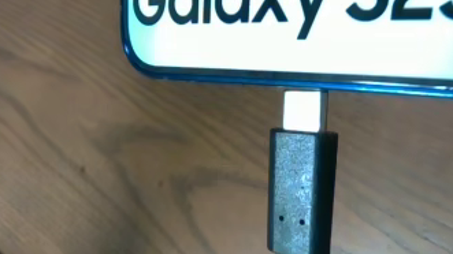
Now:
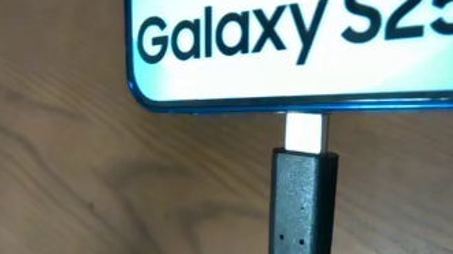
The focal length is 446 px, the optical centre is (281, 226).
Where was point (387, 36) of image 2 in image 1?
moved
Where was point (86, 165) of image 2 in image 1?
[78, 129]
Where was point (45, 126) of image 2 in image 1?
[37, 86]
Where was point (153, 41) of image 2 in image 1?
moved
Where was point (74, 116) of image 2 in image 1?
[67, 77]
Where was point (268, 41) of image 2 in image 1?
moved
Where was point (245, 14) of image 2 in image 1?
out of view
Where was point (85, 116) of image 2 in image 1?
[78, 77]
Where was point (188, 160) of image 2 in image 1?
[183, 126]
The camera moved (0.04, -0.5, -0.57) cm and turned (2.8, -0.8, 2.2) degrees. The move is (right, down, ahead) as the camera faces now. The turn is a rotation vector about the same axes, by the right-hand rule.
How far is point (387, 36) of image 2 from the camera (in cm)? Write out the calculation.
Same point in image 1: it moved, so can't triangulate
Depth: about 6.1 cm
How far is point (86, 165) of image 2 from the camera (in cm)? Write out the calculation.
Same point in image 1: (78, 129)
Lens distortion: small
With the camera's turn undone = (78, 129) rotated by (-2.8, 0.8, -2.2) degrees = (84, 160)
Parallax in y = 160 - 165 = -5 px, too small to triangulate
Depth: about 40.7 cm
